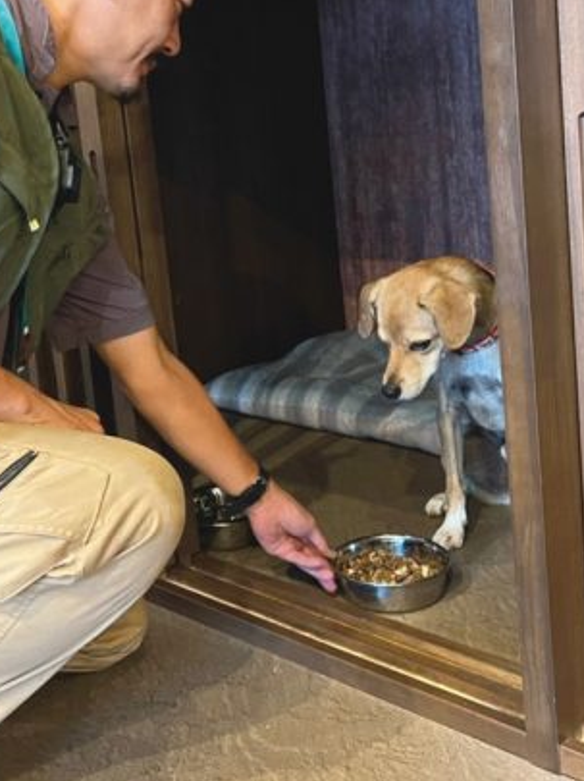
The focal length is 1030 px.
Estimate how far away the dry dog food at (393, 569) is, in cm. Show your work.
Edge pixels: (344, 560), (441, 573)
True span ~ 16.5 cm
Apparent span = sqrt((441 - 344)**2 + (573 - 560)**2) = 98 px
Distance = focal length * true span / apparent span = 1030 * 16.5 / 98 = 173.4 cm
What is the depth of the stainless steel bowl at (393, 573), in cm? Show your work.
Edge pixels: (335, 572), (451, 572)
True span ~ 18.8 cm
Apparent span = 451 - 335 = 116 px
Distance = focal length * true span / apparent span = 1030 * 18.8 / 116 = 166.9 cm
